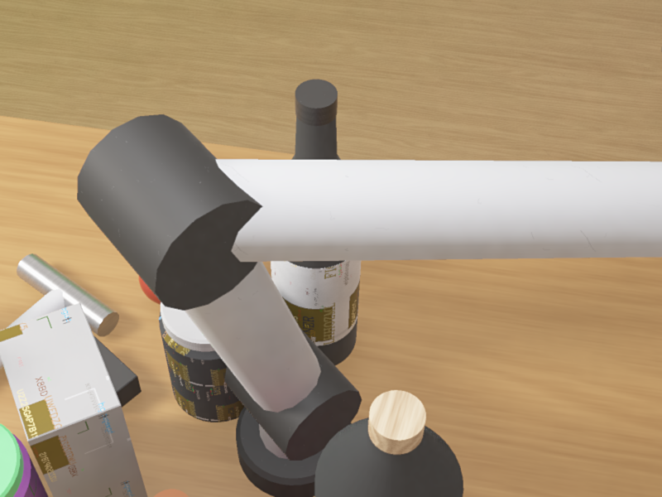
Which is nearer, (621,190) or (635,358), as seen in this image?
(621,190)

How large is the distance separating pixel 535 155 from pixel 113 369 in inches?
62.94

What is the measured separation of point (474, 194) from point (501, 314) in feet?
1.388

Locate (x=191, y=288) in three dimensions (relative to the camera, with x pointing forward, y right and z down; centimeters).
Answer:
(53.8, -7.4, 2.1)

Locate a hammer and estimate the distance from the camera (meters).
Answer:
[62,296], 0.935 meters

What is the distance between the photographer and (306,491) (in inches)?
32.43

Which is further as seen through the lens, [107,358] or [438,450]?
[107,358]

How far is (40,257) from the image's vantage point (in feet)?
3.179

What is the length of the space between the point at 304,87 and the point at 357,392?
0.234 metres

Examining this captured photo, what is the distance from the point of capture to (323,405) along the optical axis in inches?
29.38

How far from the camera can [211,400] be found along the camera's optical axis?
845 millimetres

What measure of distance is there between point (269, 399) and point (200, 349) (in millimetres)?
90

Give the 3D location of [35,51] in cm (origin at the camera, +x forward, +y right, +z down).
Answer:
(250.6, -73.4, -48.8)

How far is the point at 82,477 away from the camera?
740 millimetres

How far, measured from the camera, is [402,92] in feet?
7.974

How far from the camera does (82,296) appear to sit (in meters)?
0.932

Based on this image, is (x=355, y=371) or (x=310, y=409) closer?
(x=310, y=409)

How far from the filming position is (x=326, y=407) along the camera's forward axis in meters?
0.751
